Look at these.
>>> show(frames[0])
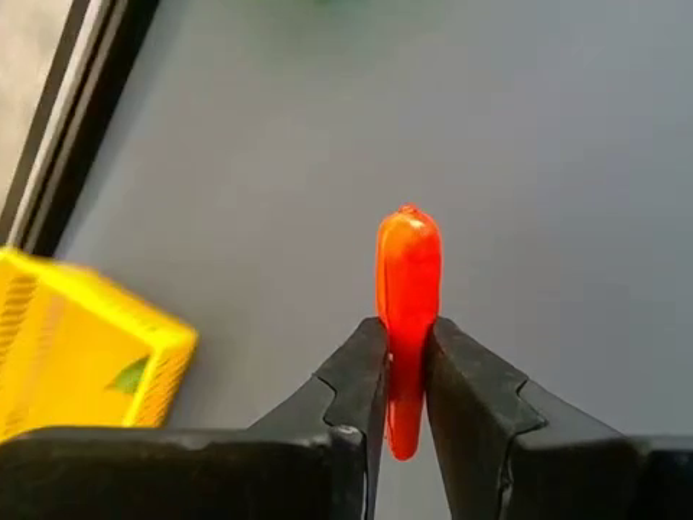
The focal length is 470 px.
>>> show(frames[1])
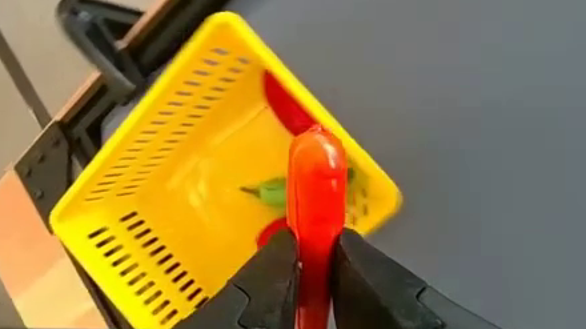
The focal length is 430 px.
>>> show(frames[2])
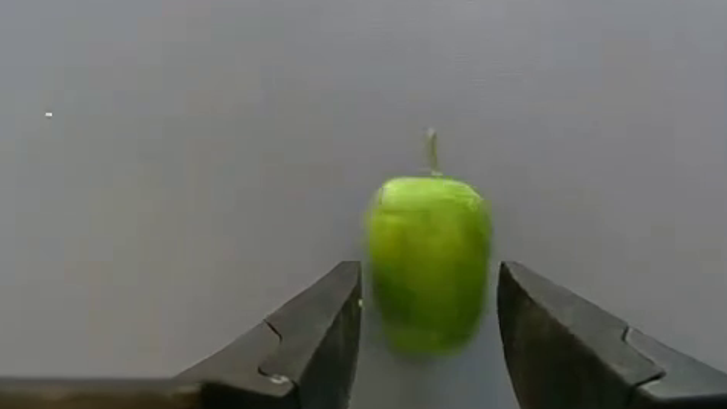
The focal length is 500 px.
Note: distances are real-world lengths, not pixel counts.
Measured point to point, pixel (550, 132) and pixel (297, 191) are 7.7 cm apart.
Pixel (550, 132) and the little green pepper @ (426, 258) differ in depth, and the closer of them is the little green pepper @ (426, 258).
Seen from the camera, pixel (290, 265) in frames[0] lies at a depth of 25.3 cm.
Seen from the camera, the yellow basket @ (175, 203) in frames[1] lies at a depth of 26.9 cm.
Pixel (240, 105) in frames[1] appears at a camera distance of 24.5 cm.
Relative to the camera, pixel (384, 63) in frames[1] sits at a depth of 22.4 cm.
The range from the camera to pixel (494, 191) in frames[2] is 13.5 cm.
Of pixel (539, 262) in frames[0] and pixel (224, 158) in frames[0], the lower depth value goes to pixel (539, 262) in frames[0].
